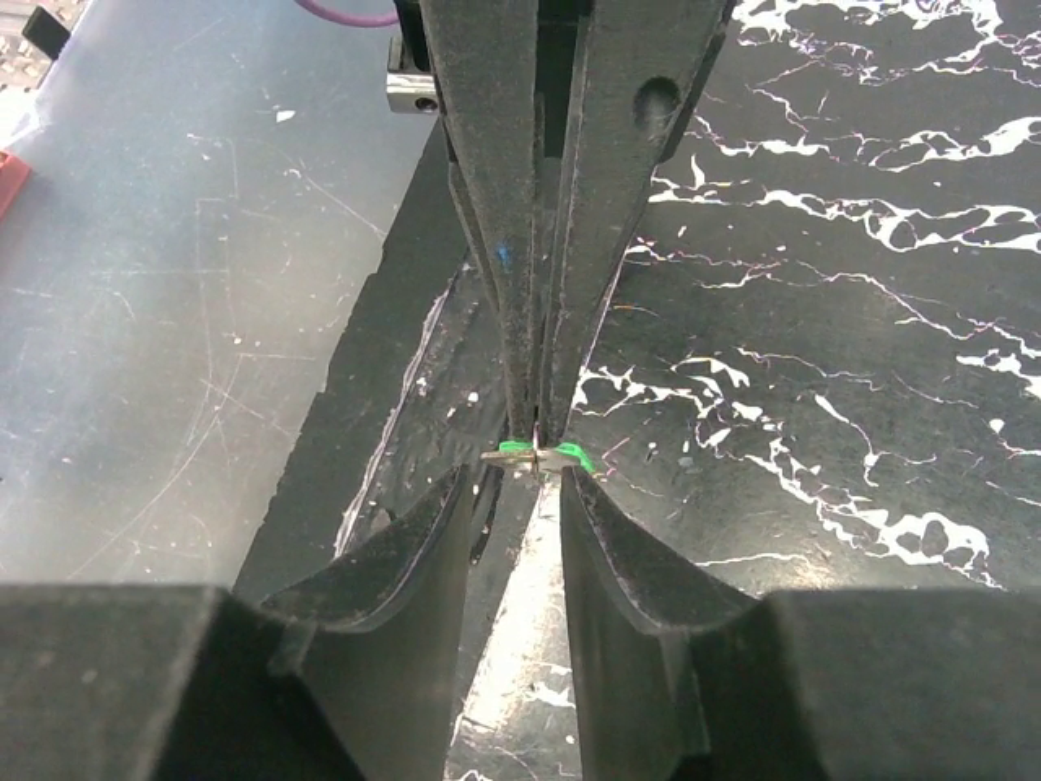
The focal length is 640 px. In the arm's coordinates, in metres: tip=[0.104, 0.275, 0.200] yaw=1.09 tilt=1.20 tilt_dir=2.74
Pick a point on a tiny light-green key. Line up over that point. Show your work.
Tiny light-green key: pixel (537, 456)
Going straight down, the gripper lands at: (597, 552)
Error right in the image ≈ 0.004 m
Error up in the image ≈ 0.007 m
Image right, in the arm's axes = (cos(yaw), sin(yaw)) = (cos(1.09), sin(1.09)) = (0.462, 0.887)
Image up, in the arm's axes = (-sin(yaw), cos(yaw)) = (-0.887, 0.462)
Move = error right · image right + error up · image up = 0.004 · (0.462, 0.887) + 0.007 · (-0.887, 0.462) = (-0.004, 0.007) m
New position = tip + move = (0.104, 0.275) + (-0.004, 0.007) = (0.100, 0.282) m
Length of the move = √((-0.004)² + 0.007²) = 0.008 m
Lined up already (within 0.02 m)? 0.008 < 0.02, so yes
